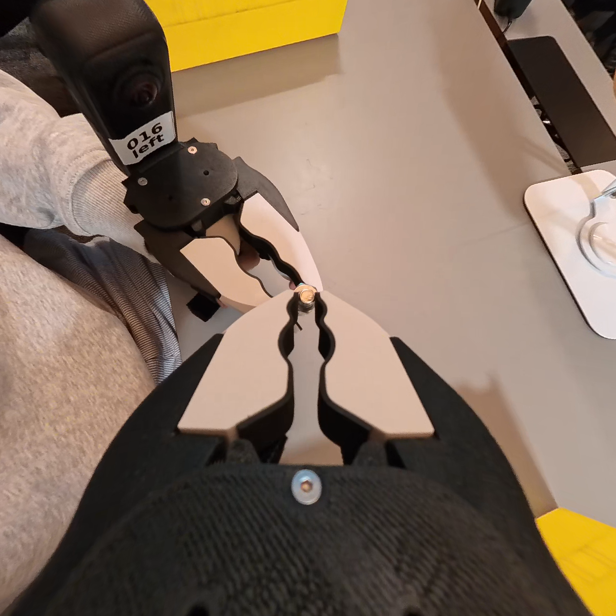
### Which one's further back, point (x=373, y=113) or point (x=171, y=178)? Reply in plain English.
Ranking point (x=373, y=113) and point (x=171, y=178) by depth, the farther comes out as point (x=373, y=113).

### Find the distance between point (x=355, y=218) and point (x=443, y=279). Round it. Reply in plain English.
The real-world distance between point (x=355, y=218) and point (x=443, y=279) is approximately 13 cm.

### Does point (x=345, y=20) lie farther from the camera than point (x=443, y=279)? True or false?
true

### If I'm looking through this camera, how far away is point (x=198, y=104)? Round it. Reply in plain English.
Point (x=198, y=104) sits 35 cm from the camera.

